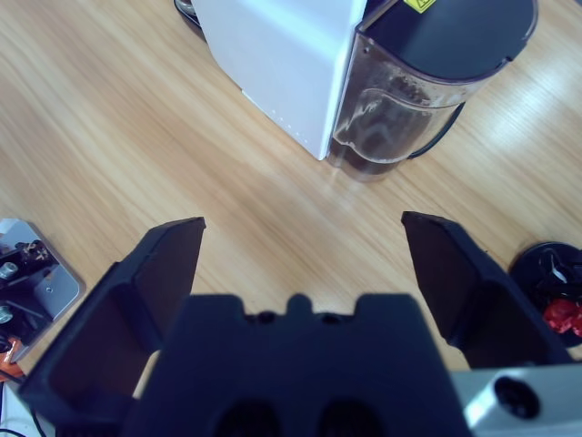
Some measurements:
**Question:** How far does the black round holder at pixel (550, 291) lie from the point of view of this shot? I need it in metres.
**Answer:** Roughly 0.261 m

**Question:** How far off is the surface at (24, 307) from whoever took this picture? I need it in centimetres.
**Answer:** Roughly 25.1 cm

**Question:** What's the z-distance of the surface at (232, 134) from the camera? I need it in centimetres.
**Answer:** Roughly 30.8 cm

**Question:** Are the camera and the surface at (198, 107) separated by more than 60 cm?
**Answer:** No

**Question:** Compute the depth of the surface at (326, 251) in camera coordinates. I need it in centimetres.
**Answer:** Roughly 29.0 cm

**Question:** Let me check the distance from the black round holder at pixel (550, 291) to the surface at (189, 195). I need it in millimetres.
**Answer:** Roughly 384 mm

